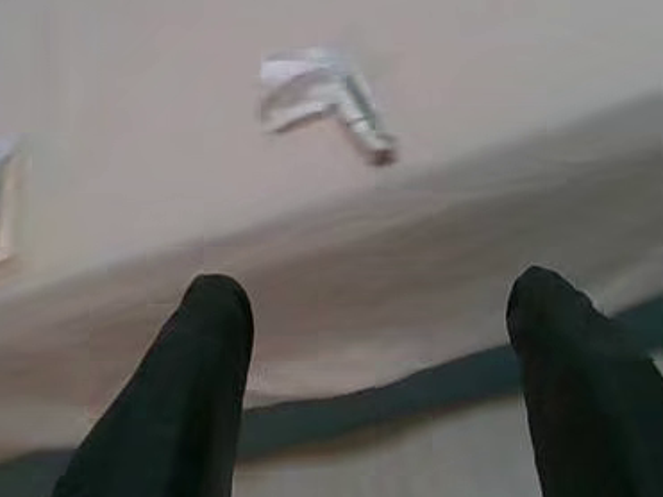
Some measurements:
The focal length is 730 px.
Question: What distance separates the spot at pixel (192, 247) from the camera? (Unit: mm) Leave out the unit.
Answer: 543

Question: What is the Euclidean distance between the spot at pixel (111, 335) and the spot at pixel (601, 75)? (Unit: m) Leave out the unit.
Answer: 0.424

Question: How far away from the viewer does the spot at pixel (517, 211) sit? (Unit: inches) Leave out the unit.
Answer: 20.8

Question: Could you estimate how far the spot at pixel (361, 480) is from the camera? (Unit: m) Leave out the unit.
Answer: 0.851

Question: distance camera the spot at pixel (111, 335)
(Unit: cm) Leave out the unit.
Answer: 59.0

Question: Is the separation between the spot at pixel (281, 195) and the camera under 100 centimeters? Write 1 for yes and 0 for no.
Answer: 1

